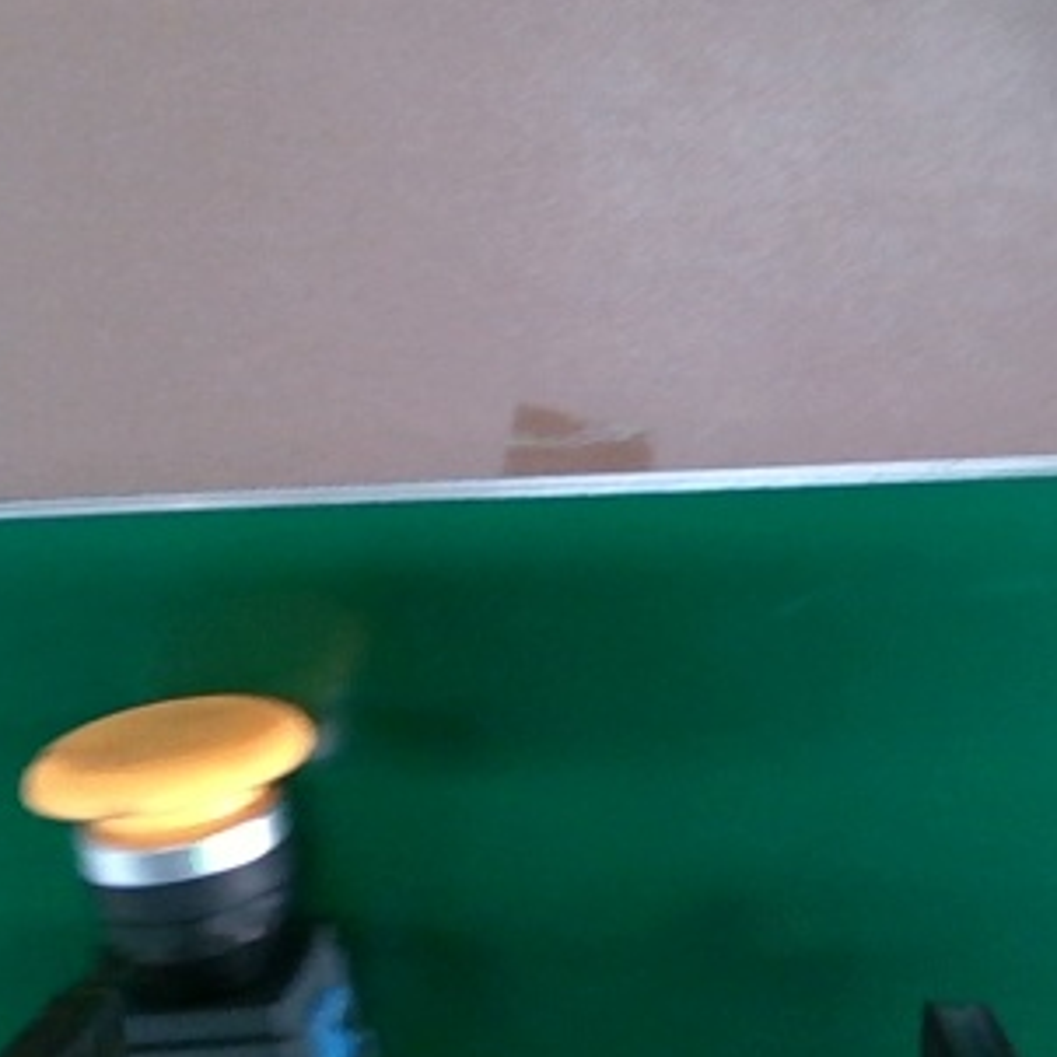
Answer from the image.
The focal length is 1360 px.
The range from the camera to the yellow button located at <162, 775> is 7.4 in.
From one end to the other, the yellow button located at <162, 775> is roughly 1.6 in.
